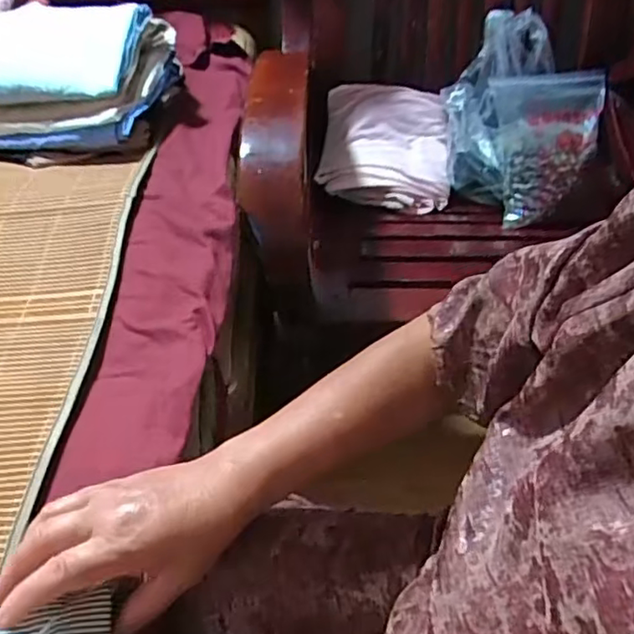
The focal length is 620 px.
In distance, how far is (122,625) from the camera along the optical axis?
0.386 m

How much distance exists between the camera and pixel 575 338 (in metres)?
0.293

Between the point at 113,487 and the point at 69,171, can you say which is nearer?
the point at 113,487

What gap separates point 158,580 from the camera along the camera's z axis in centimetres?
39.0

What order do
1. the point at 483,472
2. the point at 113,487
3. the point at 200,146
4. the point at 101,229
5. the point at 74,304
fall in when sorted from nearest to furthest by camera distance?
1. the point at 483,472
2. the point at 113,487
3. the point at 74,304
4. the point at 101,229
5. the point at 200,146

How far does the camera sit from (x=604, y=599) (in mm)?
231

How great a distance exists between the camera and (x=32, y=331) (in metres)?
0.607

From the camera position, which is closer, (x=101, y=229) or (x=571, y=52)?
(x=101, y=229)

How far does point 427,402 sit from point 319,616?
0.173m

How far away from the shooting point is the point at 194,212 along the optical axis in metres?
0.754

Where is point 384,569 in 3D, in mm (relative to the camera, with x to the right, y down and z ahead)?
(50, 187, 457)

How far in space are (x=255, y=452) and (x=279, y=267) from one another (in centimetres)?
31.3

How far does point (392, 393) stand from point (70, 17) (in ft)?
2.482

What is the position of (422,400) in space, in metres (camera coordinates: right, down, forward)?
(0.081, 0.063, 0.471)

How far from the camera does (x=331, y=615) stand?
0.441 metres

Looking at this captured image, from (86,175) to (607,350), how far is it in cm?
68.2

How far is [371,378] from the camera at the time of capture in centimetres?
46.9

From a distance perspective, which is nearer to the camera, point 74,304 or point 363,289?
point 74,304

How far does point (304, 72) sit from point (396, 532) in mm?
569

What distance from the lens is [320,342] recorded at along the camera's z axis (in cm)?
78.3

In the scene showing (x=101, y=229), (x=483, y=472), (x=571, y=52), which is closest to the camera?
(x=483, y=472)

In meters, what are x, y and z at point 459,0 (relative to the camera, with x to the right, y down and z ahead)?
(0.237, -0.526, 1.034)

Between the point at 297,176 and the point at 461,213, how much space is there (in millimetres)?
376
